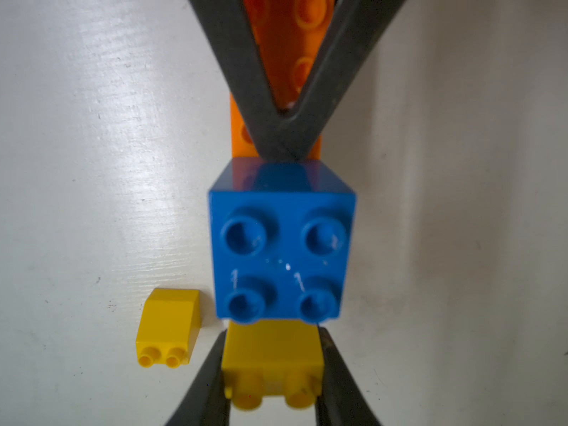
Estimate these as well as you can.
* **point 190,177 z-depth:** 14 centimetres
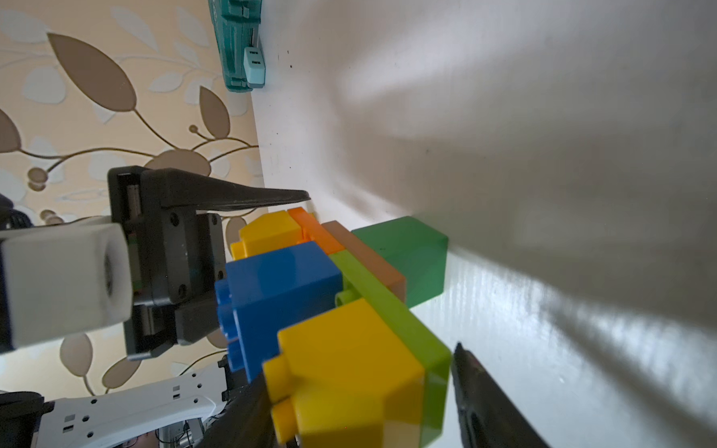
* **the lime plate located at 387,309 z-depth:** 9 centimetres
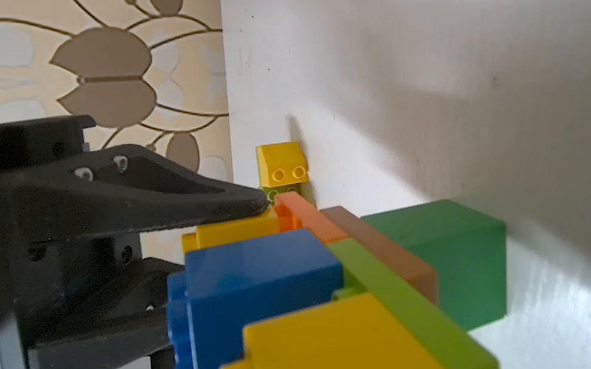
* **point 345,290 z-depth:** 10 centimetres
